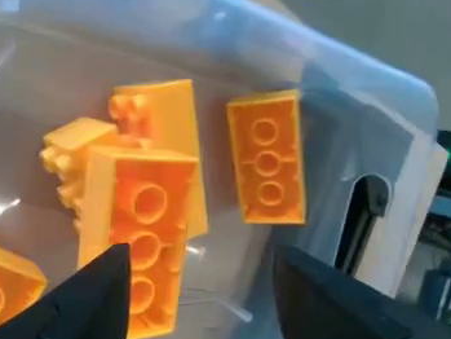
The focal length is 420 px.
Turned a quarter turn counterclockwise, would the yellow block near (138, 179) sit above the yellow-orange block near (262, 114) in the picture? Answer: No
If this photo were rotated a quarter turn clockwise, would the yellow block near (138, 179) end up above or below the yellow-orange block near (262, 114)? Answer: Above
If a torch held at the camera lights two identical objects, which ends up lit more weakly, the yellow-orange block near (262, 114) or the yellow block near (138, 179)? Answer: The yellow-orange block
